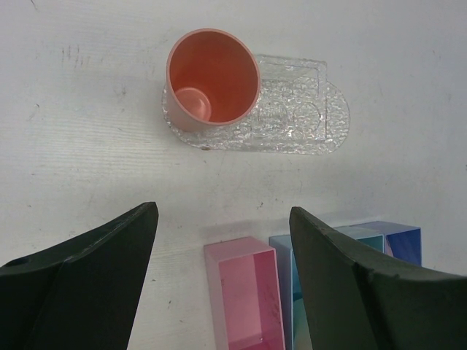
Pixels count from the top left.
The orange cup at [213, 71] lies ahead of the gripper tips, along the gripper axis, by 22 centimeters.
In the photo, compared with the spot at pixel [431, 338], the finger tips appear higher.
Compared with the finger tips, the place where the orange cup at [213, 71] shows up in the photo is higher.
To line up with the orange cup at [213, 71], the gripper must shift left.
